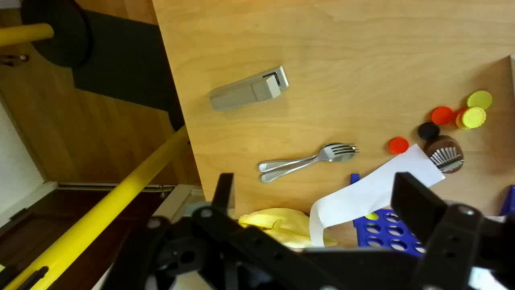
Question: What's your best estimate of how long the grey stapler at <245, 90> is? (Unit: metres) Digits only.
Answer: 0.139

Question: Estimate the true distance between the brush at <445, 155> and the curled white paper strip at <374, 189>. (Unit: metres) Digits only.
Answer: 0.123

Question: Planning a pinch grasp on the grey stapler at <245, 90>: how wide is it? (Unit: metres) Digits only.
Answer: 0.046

